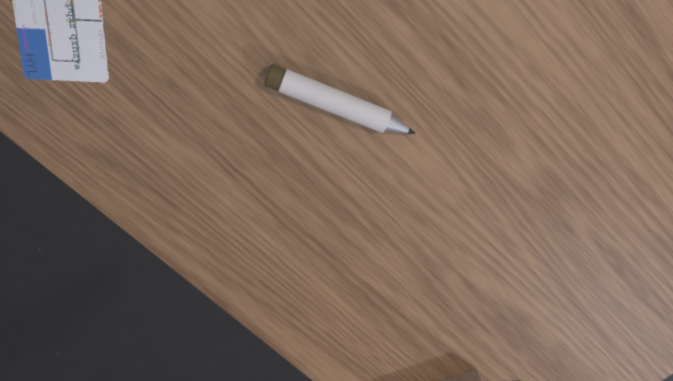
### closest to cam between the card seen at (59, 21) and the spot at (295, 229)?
card seen at (59, 21)

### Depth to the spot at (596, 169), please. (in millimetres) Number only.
375

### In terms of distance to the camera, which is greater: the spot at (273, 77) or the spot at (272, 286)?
spot at (272, 286)

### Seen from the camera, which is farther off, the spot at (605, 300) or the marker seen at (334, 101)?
spot at (605, 300)

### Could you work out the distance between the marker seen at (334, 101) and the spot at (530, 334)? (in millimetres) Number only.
235

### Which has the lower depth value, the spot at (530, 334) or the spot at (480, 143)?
spot at (480, 143)

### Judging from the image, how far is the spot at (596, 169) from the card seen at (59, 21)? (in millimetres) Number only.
357

